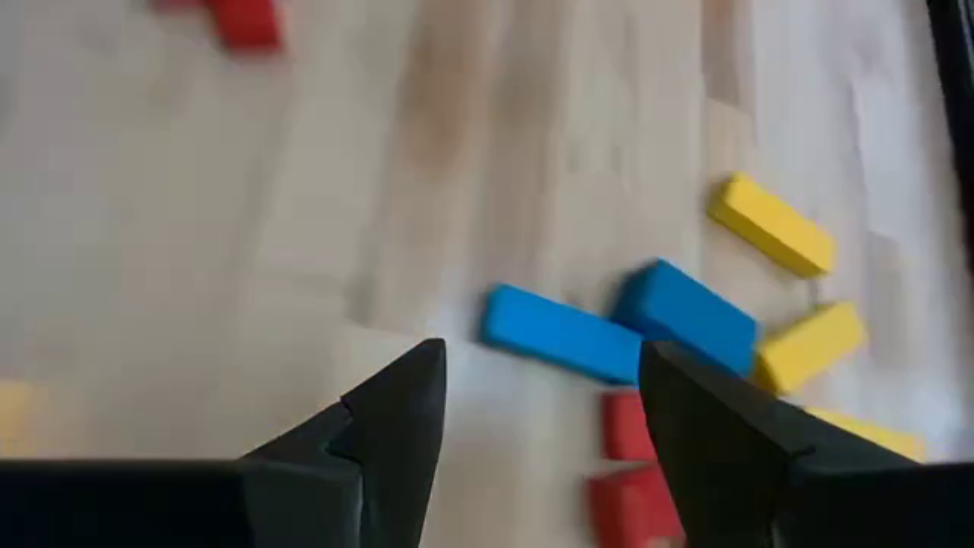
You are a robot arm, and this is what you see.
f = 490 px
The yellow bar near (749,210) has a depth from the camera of 11 in.
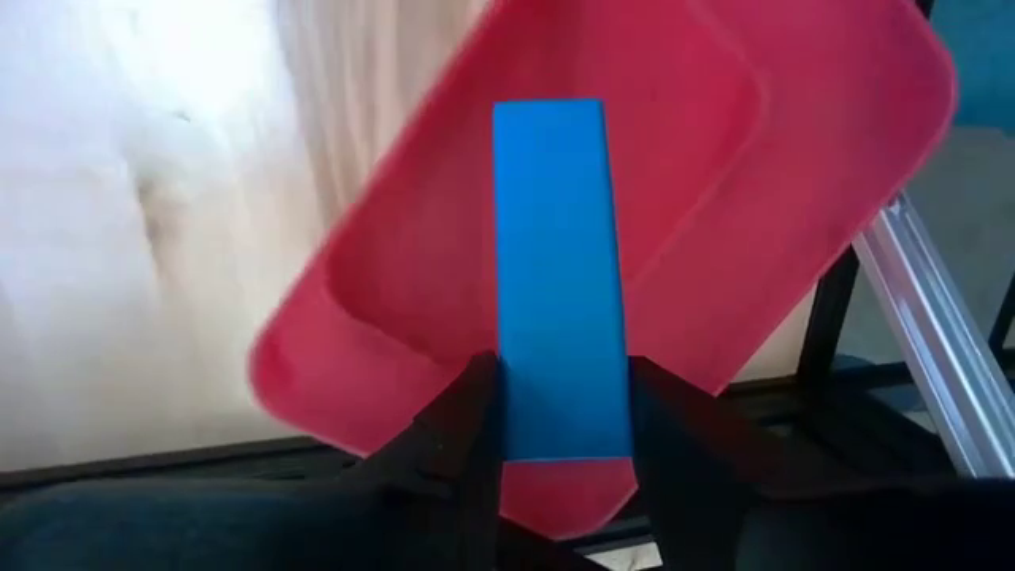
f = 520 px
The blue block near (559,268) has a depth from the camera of 4 in.
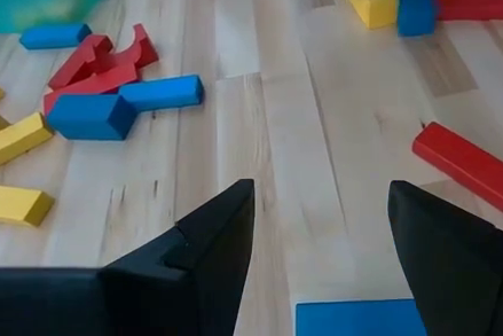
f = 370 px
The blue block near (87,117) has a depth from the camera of 12 in.
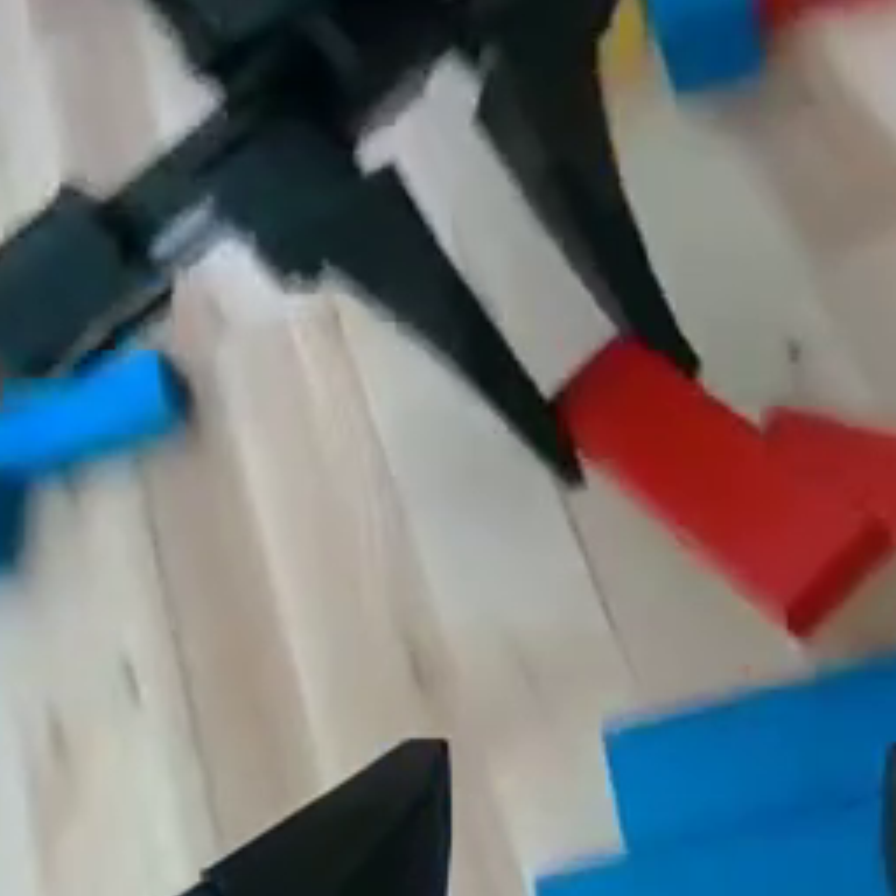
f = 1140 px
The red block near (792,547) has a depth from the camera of 8 in.
